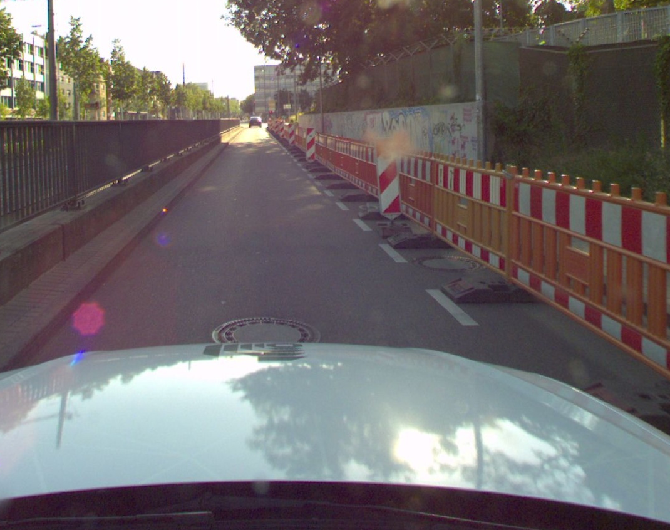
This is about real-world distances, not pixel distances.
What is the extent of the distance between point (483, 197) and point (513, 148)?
24.2 feet

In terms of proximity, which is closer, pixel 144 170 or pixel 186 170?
pixel 144 170

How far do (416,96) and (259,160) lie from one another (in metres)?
6.73

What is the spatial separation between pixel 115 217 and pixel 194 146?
44.2 ft

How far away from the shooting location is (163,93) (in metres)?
56.5

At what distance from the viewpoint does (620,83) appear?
10.8m

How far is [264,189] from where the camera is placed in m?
13.6

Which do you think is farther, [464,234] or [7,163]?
[464,234]

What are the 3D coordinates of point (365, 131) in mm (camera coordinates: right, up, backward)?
(1212, 5525, -25805)

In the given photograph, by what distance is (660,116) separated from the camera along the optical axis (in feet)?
32.7

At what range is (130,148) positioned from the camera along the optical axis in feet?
32.1

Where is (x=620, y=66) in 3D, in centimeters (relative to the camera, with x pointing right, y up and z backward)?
(481, 337, -1074)

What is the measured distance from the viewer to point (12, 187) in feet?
16.3

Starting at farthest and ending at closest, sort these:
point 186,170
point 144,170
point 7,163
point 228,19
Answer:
point 228,19
point 186,170
point 144,170
point 7,163

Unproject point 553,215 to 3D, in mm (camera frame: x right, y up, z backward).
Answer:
(1576, 390, -4845)

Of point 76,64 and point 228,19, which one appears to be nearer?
point 76,64

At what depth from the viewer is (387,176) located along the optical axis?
27.9 feet

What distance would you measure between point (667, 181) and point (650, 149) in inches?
97.5

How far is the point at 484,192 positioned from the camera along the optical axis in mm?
6037

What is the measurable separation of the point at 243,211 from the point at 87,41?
74.5 feet

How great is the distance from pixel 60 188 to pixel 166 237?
1949 mm

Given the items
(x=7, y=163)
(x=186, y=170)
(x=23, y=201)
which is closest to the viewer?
(x=7, y=163)

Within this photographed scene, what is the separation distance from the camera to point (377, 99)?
30.3m
